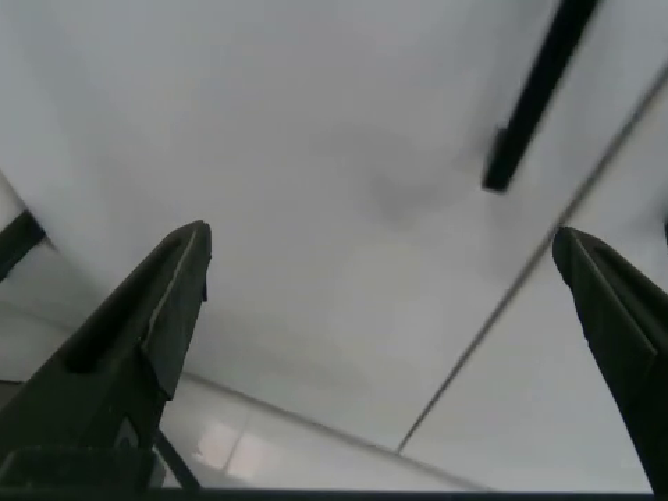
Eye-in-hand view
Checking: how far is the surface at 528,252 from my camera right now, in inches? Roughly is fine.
Looks like 10 in.
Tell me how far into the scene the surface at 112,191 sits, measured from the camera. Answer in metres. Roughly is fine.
0.35 m from the camera.
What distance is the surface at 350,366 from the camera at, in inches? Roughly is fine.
17 in from the camera.
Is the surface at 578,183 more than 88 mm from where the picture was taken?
yep
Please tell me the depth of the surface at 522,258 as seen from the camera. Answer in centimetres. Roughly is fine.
The surface at 522,258 sits about 25 cm away.
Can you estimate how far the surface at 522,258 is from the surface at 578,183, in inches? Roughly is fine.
approx 2 in
